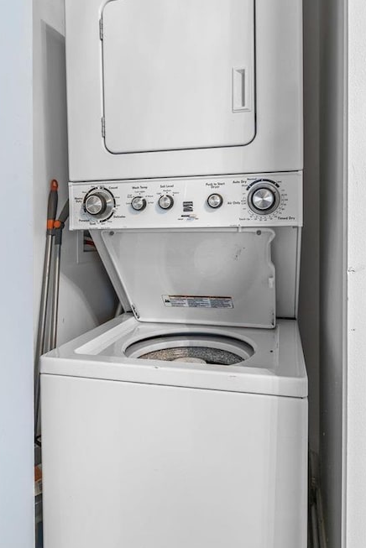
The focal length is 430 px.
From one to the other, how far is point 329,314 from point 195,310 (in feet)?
1.81

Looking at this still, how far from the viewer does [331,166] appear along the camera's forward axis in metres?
1.49

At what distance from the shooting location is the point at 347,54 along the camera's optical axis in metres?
0.97

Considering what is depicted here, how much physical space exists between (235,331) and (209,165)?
680 millimetres

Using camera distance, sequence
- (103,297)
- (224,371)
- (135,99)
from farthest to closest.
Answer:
1. (103,297)
2. (135,99)
3. (224,371)

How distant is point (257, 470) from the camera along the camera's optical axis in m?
1.19

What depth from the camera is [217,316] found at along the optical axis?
5.96 feet

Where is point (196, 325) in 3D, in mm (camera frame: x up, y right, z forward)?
(-214, 56, 1844)

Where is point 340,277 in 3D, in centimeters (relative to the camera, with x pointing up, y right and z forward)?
(-1, 43, 117)

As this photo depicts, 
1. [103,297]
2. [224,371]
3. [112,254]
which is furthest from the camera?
[103,297]

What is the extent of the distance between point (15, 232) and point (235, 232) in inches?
31.3

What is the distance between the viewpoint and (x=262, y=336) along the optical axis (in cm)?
167

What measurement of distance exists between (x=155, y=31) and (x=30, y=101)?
685 mm

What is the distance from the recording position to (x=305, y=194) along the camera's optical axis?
7.33 ft

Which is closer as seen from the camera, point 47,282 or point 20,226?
point 20,226

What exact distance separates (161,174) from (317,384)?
4.65 feet

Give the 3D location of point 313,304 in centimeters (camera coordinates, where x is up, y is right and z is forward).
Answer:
(-15, 69, 226)

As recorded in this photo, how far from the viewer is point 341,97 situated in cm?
115

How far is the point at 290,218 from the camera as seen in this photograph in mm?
1394

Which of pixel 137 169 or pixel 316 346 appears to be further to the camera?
pixel 316 346

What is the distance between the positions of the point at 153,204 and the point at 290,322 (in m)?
0.79

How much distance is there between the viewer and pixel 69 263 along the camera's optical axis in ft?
6.34

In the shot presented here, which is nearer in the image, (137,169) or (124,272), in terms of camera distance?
(137,169)
